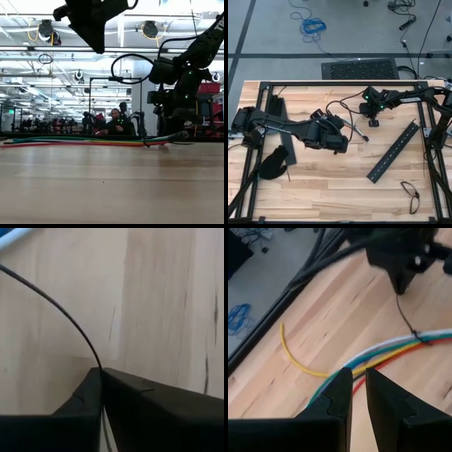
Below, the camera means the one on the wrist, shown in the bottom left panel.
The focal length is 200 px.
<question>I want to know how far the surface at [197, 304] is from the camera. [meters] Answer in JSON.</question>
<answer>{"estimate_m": 0.126}</answer>
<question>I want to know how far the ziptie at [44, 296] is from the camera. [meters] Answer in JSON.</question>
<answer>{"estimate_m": 0.103}</answer>
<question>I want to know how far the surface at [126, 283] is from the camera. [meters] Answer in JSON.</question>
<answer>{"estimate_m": 0.115}</answer>
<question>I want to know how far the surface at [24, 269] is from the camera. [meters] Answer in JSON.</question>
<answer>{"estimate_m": 0.101}</answer>
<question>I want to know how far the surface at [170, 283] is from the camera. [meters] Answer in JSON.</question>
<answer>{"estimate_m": 0.122}</answer>
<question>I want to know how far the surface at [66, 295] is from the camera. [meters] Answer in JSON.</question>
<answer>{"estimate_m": 0.106}</answer>
